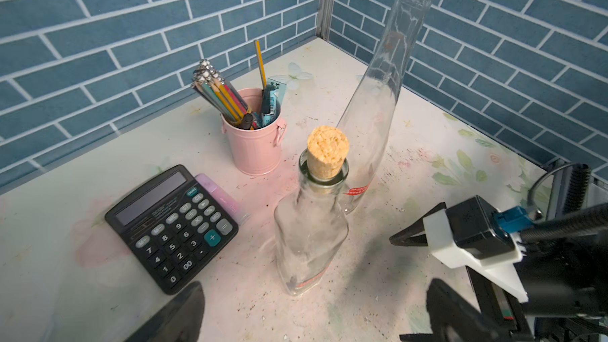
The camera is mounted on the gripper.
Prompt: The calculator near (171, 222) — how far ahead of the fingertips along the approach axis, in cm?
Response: Approx. 19.2 cm

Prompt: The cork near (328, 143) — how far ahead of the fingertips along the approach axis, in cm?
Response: Approx. 4.4 cm

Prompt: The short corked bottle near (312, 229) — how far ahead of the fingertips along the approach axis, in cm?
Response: Approx. 6.9 cm

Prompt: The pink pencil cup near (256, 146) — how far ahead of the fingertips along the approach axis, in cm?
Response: Approx. 26.6 cm

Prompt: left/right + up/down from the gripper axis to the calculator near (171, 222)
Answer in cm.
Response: 21.1 cm to the left and 14.4 cm down

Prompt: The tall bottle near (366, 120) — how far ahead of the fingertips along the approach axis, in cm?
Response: Approx. 17.1 cm

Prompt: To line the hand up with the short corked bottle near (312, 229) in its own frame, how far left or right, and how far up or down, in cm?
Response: 0.2 cm to the left and 3.8 cm down

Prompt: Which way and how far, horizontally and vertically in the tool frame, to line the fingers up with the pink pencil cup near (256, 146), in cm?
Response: 9.4 cm to the left and 6.5 cm down

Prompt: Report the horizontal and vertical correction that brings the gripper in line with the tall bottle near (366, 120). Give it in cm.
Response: 5.5 cm to the right and 0.9 cm up

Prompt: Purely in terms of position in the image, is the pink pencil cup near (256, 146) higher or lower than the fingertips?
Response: Higher

